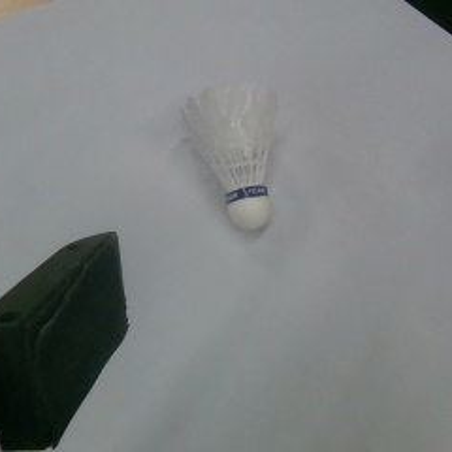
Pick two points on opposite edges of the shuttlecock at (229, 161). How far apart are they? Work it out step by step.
Actual size ≈ 7.8 cm
Endpoints: (229, 85), (229, 221)
Size in the image = 221 - 85 = 136 px
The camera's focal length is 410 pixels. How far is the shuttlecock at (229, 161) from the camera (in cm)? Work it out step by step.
Depth = focal length * actual size / size in the image = 410 * 7.8 / 136 = 23.5 cm
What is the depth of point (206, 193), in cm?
25.9
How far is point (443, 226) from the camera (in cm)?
29.9
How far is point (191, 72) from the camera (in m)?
0.302
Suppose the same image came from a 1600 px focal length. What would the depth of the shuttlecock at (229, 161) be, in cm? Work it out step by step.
Depth = focal length * actual size / size in the image = 1600 * 7.8 / 136 = 91.8 cm
